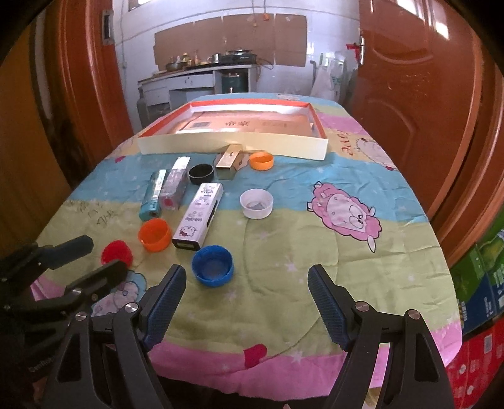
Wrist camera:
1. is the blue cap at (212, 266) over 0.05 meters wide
no
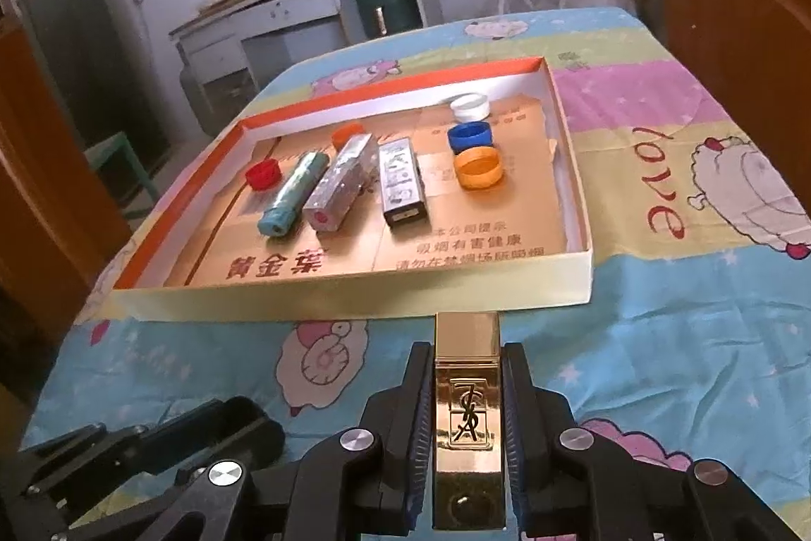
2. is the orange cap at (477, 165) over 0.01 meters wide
yes
